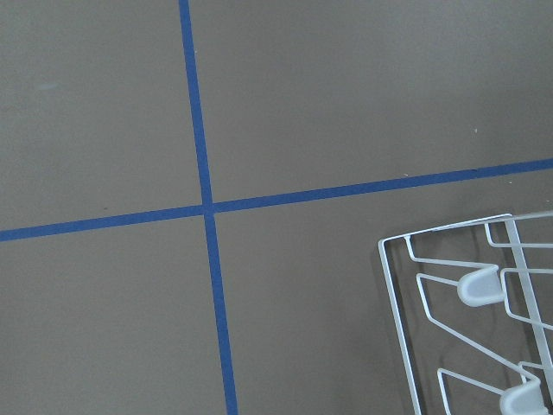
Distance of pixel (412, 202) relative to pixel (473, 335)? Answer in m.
0.140 metres

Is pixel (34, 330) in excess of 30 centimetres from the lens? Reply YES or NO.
YES

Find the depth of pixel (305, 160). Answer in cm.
40.1 centimetres

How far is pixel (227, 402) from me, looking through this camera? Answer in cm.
37.2 centimetres

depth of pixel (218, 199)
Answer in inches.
15.5 inches

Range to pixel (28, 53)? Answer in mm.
406 millimetres

